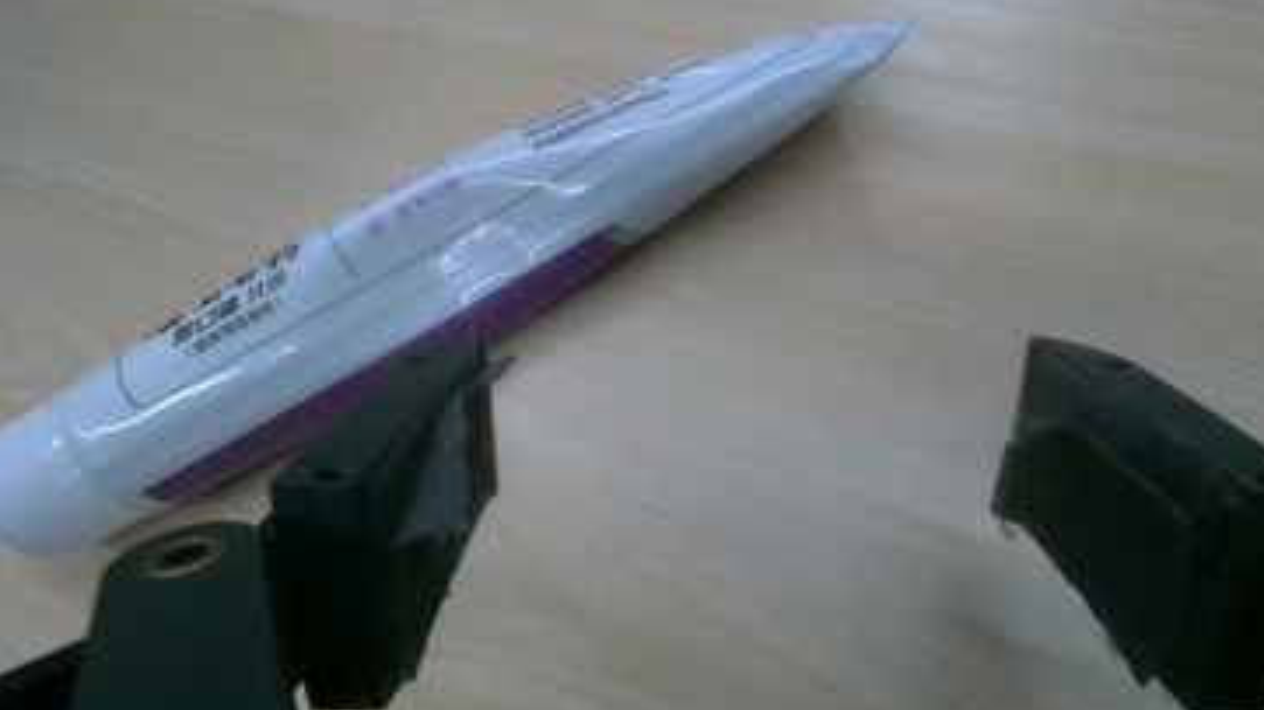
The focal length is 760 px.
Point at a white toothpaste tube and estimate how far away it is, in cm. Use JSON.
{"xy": [439, 264], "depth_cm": 14.8}
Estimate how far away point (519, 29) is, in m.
0.217
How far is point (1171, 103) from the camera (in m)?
0.165
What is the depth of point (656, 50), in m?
0.203
